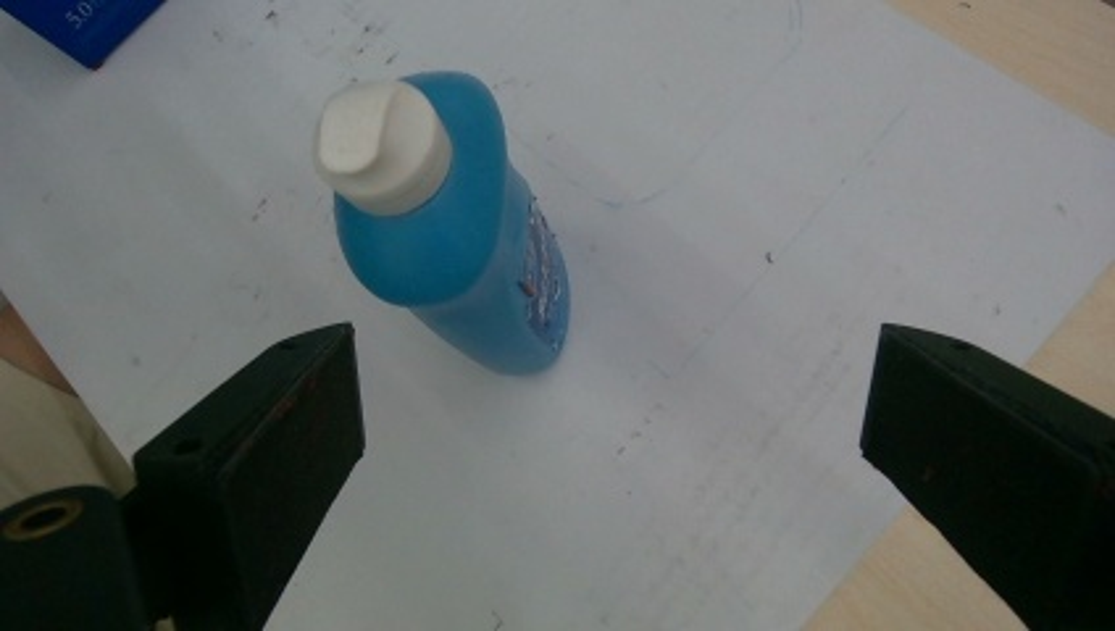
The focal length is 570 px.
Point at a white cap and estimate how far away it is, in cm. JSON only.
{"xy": [385, 151], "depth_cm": 14.0}
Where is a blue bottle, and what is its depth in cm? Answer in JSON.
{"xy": [443, 230], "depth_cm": 15.8}
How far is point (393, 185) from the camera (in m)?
0.144
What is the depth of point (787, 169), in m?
0.320
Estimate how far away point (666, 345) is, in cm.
30.7
